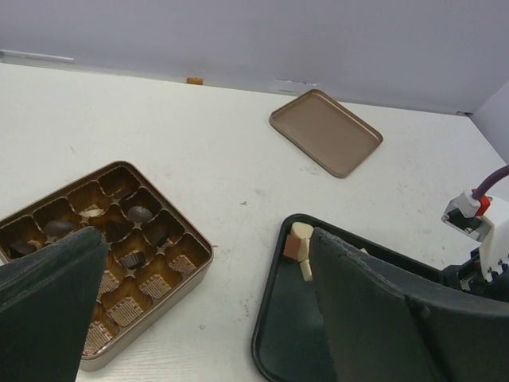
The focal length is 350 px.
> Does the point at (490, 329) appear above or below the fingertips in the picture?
below
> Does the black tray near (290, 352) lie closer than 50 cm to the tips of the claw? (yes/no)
yes
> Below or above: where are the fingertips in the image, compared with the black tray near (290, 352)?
above
